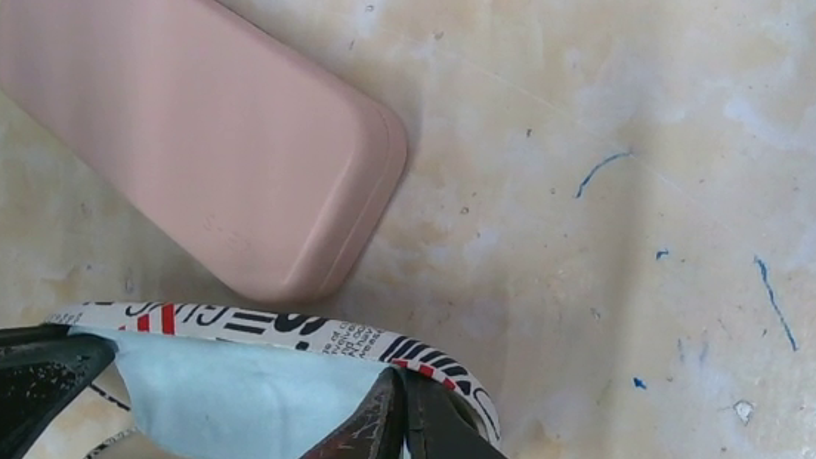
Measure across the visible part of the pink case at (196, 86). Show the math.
Actual size ~ 6.9 cm
Edge pixels: (127, 198), (239, 18)
Size in the image = sqrt((239 - 127)**2 + (198 - 18)**2) = 212 px
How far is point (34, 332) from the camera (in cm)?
18.4
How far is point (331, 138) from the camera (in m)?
0.156
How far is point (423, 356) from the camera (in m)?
0.144
